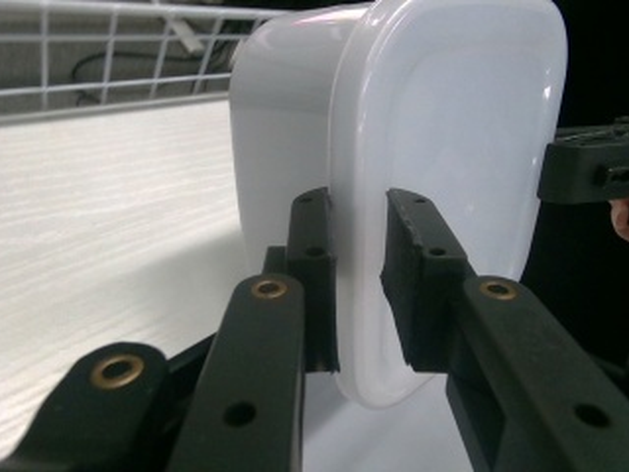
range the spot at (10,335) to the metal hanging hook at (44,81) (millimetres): metal hanging hook not found
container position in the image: (425,156)
